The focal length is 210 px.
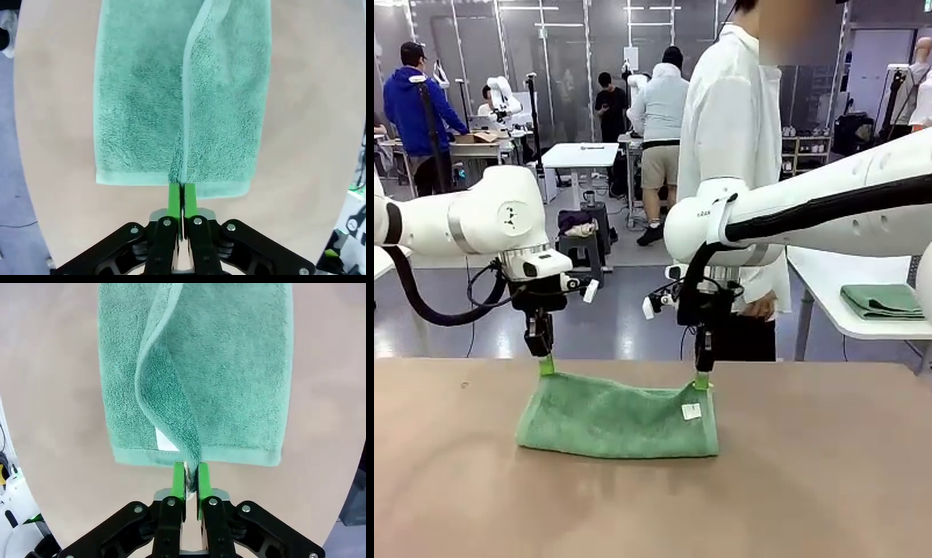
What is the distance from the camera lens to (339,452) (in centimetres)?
19.0

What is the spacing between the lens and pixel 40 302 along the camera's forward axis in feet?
0.696

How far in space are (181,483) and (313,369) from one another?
6.47 inches

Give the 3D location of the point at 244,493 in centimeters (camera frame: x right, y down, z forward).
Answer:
(7.3, 8.2, 23.5)

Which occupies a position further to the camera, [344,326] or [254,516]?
[344,326]

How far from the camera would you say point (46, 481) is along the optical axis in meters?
0.334

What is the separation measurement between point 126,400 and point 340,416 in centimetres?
24.0

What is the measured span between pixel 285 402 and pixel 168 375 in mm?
117

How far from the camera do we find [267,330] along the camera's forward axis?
169 mm

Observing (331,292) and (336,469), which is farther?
(336,469)

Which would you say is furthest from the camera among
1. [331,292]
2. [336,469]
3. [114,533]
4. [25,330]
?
[25,330]

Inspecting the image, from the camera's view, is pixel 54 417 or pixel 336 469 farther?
pixel 54 417

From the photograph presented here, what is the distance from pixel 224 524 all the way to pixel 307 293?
20.9 cm

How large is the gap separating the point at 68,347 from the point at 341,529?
6.446 feet

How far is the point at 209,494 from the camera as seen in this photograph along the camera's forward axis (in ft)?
0.369

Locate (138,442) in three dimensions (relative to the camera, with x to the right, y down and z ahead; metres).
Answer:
(-0.053, 0.020, 0.236)

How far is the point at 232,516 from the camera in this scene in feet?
0.323

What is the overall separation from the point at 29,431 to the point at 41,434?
0.137 feet

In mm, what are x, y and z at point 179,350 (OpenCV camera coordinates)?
(-4, -74, 196)

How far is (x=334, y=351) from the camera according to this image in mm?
159

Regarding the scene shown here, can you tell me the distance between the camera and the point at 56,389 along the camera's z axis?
251 mm

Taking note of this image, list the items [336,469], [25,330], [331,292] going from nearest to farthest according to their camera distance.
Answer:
[331,292]
[336,469]
[25,330]

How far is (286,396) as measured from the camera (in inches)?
7.33
